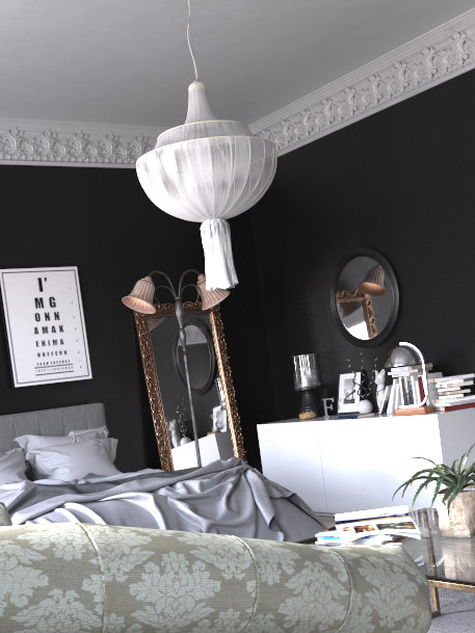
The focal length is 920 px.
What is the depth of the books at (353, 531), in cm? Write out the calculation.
Endpoints: (316, 537), (378, 526)
Actual span ≈ 26.8 cm
Span in pixels = √((378 - 316)² + (537 - 526)²) = 63 px
Depth = focal length · actual span / span in pixels = 920 · 26.8 / 63 = 391.4 cm
